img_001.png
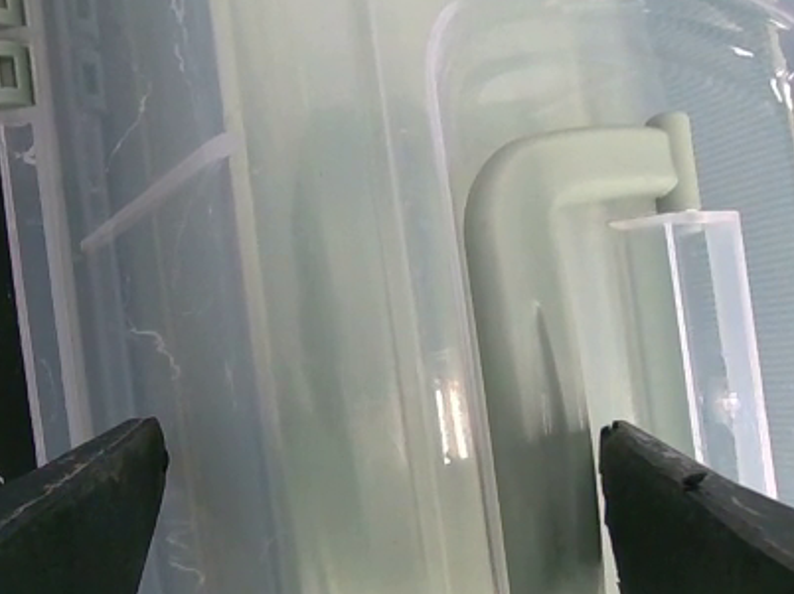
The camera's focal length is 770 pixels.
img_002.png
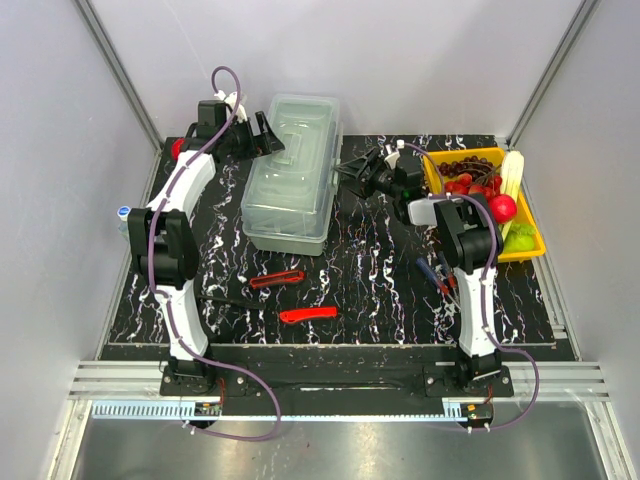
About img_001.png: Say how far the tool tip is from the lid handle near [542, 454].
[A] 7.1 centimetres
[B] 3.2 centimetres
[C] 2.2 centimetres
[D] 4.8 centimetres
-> [B]
